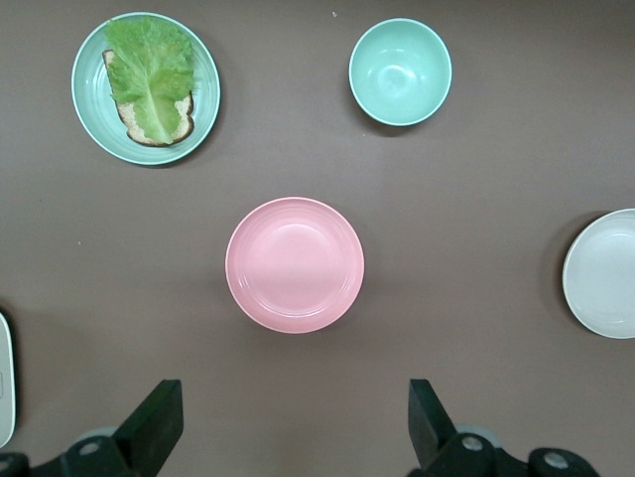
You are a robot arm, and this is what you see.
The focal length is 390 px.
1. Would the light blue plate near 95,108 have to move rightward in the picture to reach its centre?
yes
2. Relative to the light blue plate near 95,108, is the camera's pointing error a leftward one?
no
